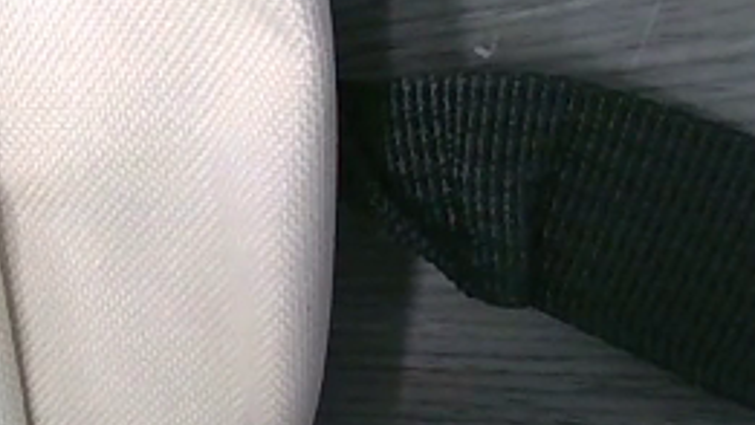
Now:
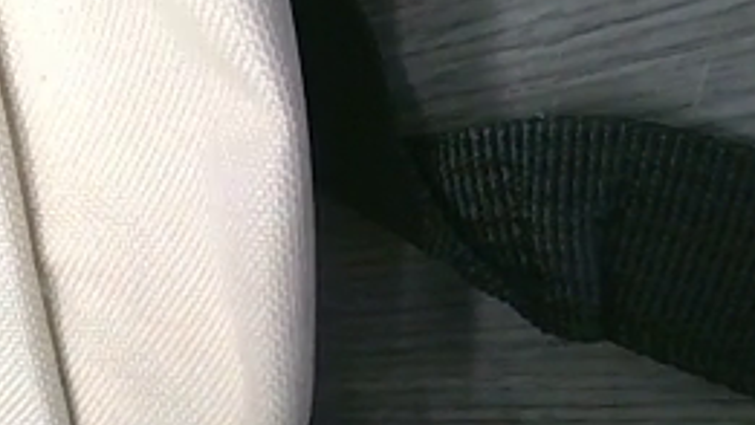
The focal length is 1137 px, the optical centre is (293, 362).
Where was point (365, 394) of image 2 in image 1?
hidden
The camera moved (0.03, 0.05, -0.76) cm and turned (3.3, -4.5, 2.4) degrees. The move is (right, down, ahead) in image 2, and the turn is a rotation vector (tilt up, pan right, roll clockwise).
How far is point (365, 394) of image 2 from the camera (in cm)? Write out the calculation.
In image 1: hidden, so can't triangulate
Estimated depth ≈ 16.6 cm
